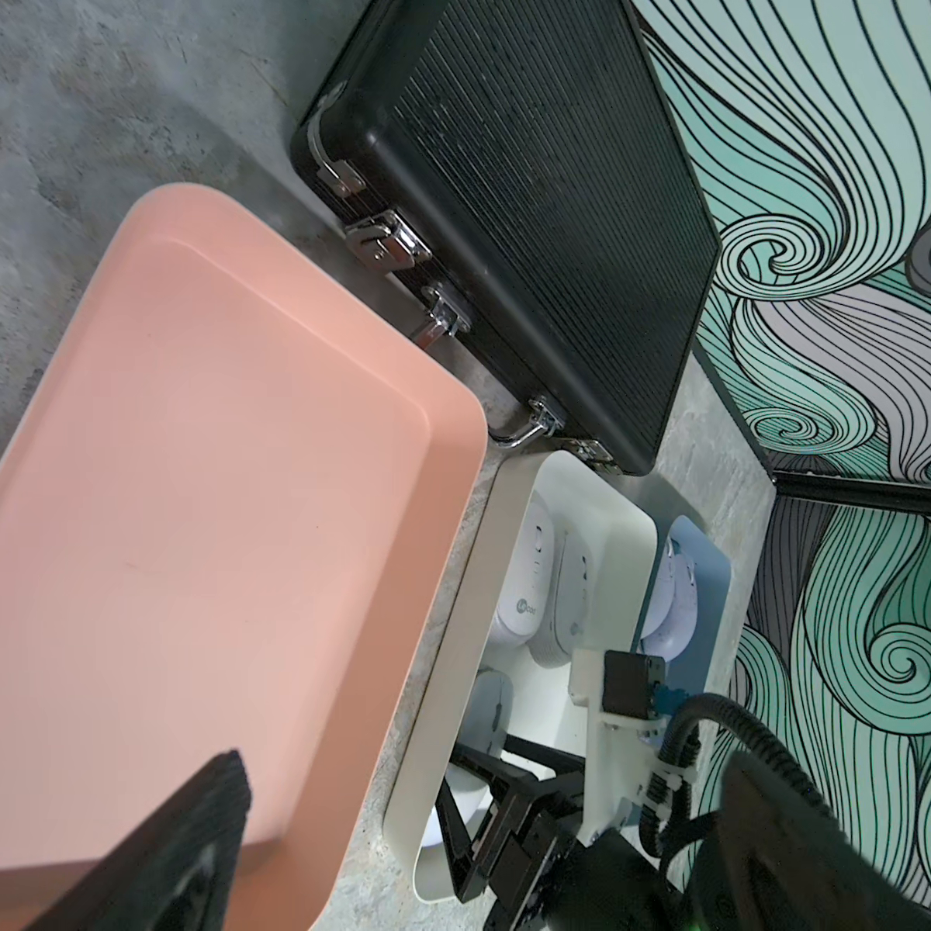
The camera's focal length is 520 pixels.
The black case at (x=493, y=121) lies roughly 25.5 centimetres from the fingertips.
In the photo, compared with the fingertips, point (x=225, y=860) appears lower.
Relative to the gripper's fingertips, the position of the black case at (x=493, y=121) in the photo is higher.
